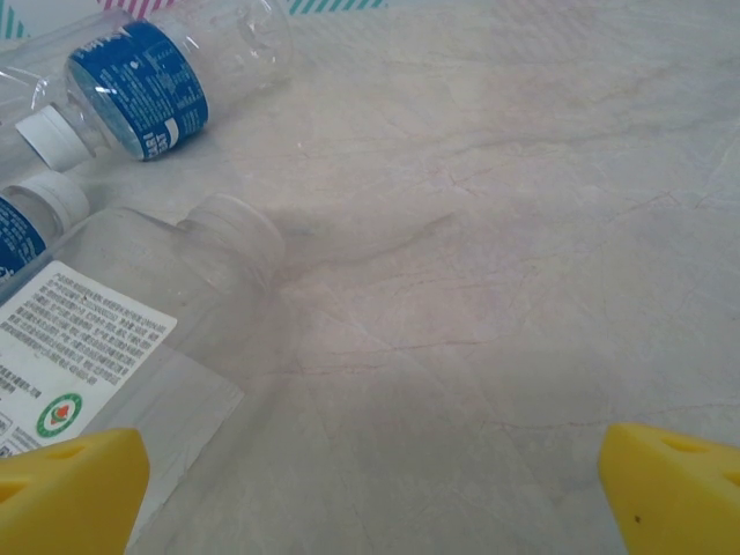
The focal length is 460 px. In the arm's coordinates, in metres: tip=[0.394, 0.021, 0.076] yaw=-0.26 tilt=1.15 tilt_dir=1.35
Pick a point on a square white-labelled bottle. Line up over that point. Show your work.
Square white-labelled bottle: at (117, 347)
Spot straight below the gripper: (390, 520)
Offset right in the image ≈ -0.075 m
Offset up in the image ≈ 0.037 m
Image right, in the arm's axes = (cos(yaw), sin(yaw)) = (cos(-0.26), sin(-0.26)) = (0.966, -0.257)
Image up, in the arm's axes = (-sin(yaw), cos(yaw)) = (0.257, 0.966)
Move = offset right * image right + offset up * image up = -0.075 * (0.966, -0.257) + 0.037 * (0.257, 0.966) = (-0.063, 0.055) m
Goal = tip + move = (0.394, 0.021) + (-0.063, 0.055) = (0.331, 0.076) m
Distance to move = sqrt((-0.063)^2 + 0.055^2) = 0.084 m
Lined up before moving (within 0.02 m)? 0.084 >= 0.02, so no
